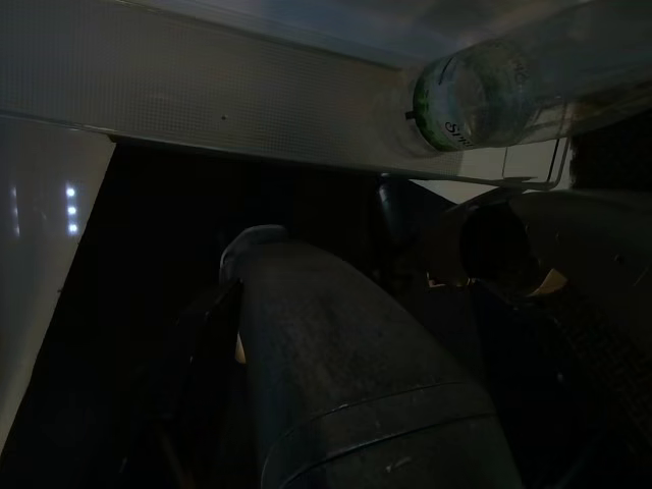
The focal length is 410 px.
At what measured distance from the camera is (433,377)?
101 millimetres

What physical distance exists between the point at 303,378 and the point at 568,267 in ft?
0.76

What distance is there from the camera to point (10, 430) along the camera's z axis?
0.52m

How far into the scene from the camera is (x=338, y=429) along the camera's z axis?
0.296 ft

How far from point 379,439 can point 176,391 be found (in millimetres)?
45

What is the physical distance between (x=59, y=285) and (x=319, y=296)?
1.678 ft

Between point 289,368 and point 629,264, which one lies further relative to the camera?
point 629,264

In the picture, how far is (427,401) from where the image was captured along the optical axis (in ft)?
0.31

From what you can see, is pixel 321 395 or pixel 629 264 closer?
pixel 321 395

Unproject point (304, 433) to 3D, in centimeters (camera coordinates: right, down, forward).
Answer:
(-0.5, 4.3, 9.3)

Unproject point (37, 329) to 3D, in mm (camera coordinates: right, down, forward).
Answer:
(-374, 109, 518)

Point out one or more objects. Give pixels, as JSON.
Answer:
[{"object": "green-labelled bottle", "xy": [465, 96]}]

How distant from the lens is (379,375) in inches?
4.05

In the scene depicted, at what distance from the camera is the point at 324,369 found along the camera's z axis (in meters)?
0.12

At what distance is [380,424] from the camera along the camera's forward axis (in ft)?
0.30

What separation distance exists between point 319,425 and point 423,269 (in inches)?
18.39

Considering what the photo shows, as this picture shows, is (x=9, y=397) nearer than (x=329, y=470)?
No

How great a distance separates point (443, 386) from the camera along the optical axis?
9.8cm
